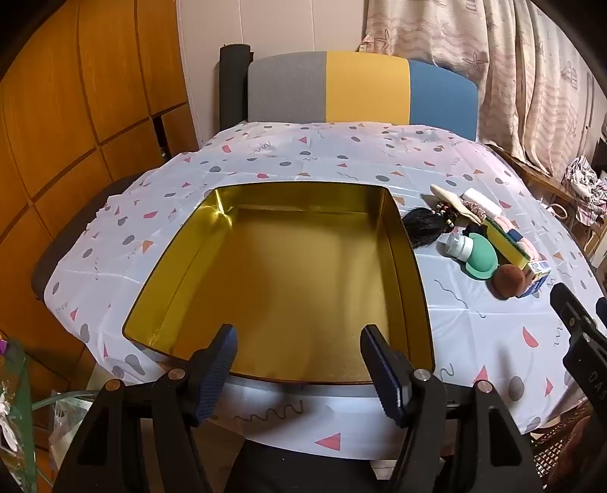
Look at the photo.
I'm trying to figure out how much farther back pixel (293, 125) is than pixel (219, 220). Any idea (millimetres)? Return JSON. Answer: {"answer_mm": 406}
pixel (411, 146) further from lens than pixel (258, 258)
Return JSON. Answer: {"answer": true}
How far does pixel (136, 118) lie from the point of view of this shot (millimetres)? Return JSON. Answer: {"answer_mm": 755}
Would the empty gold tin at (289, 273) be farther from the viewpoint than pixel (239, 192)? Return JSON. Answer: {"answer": false}
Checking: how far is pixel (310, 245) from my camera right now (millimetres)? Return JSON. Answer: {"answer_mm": 315}
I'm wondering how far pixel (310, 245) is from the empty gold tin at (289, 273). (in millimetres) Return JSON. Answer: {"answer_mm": 55}
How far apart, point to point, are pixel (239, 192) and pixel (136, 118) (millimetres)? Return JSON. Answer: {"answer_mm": 986}
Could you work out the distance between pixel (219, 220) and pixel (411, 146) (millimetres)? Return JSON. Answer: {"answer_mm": 679}
